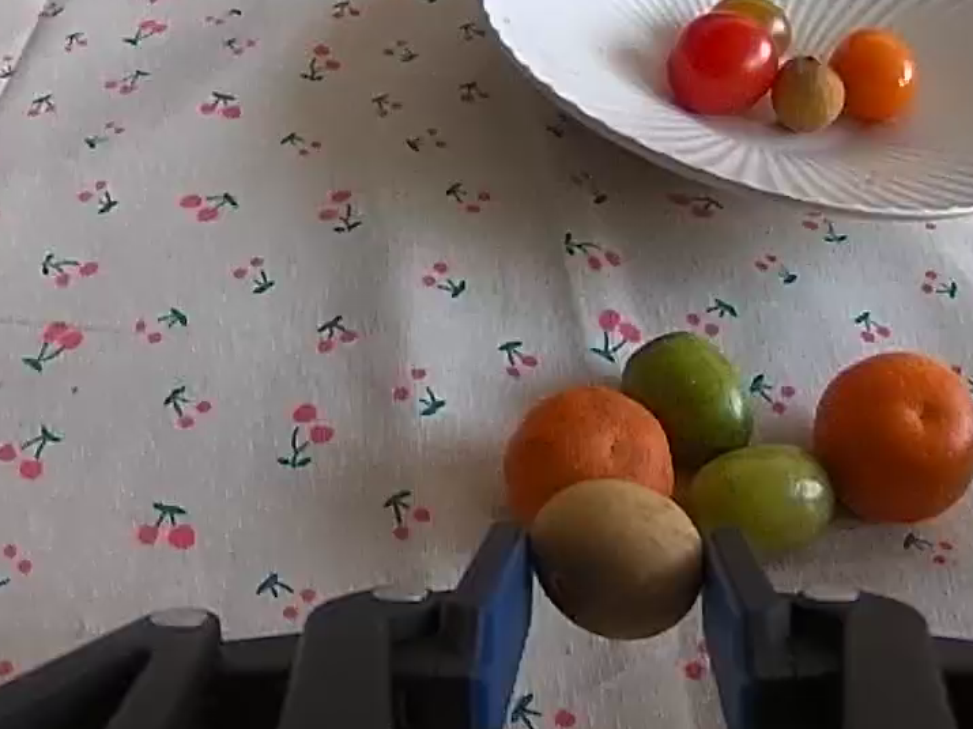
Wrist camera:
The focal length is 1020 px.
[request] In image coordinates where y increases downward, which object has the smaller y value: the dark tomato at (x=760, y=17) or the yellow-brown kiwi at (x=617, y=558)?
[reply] the dark tomato
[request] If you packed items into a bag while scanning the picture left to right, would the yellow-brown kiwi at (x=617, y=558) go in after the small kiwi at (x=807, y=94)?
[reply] no
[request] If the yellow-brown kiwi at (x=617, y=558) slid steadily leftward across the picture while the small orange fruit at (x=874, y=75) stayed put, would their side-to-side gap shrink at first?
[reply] no
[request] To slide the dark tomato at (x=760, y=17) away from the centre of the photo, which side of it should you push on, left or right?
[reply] left
